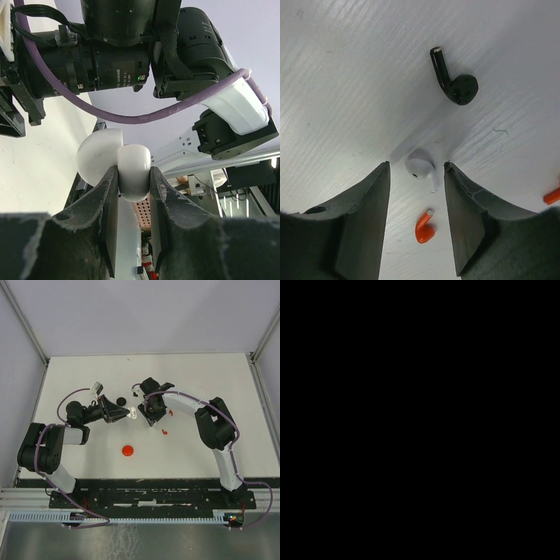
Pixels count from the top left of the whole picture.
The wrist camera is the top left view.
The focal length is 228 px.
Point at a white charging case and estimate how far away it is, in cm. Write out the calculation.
Location: (134, 170)
Endpoints: (134, 144), (134, 202)
Span in pixels = 202 - 144 = 58 px
True span ≈ 3.5 cm
Depth = focal length · true span / span in pixels = 228 · 3.5 / 58 = 13.8 cm
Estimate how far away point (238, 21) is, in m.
0.708
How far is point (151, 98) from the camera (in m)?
0.833
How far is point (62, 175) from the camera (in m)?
0.467
